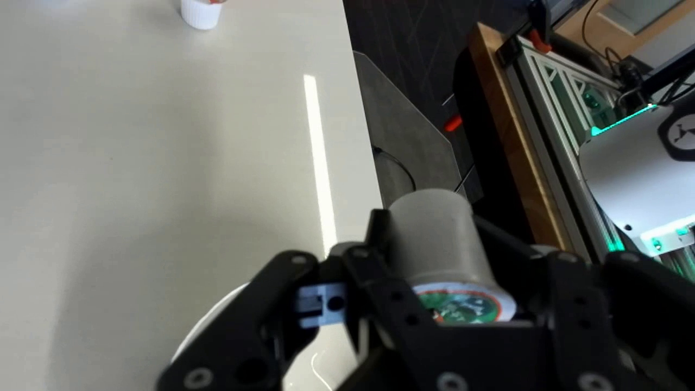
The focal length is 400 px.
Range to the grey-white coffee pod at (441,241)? 14.0 cm
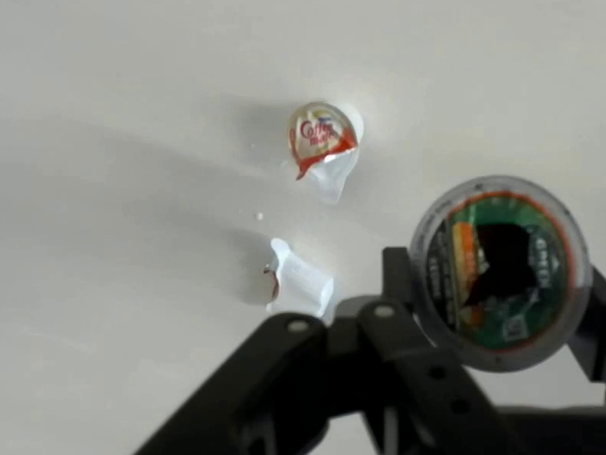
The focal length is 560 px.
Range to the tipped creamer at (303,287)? 30.3 cm
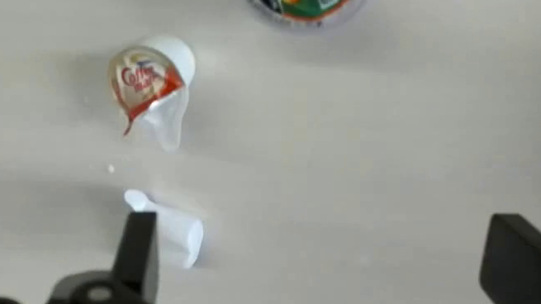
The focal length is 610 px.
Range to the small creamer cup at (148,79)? 24.5 cm
